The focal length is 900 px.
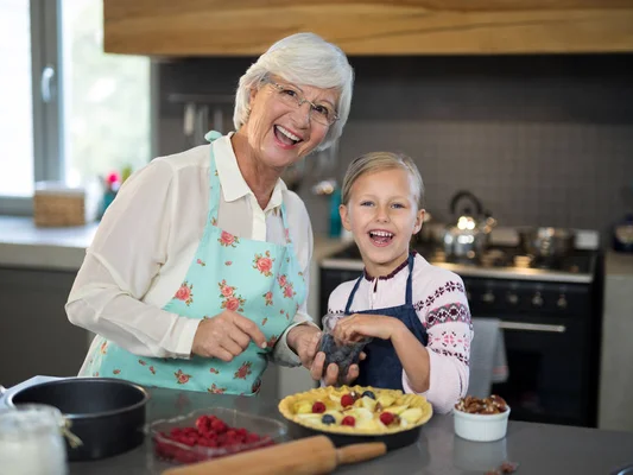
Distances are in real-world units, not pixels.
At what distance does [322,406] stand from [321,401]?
0.02 meters

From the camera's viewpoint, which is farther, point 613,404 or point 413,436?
point 613,404

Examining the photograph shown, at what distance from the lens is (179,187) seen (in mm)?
1820

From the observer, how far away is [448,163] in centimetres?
370

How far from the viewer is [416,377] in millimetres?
1604

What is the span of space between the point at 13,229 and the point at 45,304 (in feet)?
1.56

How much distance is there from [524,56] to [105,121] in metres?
1.91

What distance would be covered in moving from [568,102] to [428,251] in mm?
825

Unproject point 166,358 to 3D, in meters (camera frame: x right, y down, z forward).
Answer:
(-0.30, 0.24, 1.80)

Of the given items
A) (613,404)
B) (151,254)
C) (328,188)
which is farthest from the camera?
(328,188)

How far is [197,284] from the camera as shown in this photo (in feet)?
6.01

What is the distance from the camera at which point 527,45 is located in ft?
10.1

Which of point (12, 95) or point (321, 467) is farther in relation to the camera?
point (12, 95)

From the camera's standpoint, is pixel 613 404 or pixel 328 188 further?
pixel 328 188

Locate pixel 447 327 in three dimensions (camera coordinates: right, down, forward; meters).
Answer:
(0.24, 0.17, 1.69)

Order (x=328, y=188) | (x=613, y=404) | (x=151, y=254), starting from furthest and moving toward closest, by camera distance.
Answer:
(x=328, y=188) → (x=613, y=404) → (x=151, y=254)

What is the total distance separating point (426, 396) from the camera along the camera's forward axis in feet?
5.28

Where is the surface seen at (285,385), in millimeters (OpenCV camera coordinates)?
(-110, 527, 3207)

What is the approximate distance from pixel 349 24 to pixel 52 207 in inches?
60.3

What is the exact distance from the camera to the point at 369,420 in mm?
1392

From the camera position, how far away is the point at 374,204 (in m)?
1.82

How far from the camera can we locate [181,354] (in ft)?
5.53

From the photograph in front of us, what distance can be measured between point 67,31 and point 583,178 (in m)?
2.39
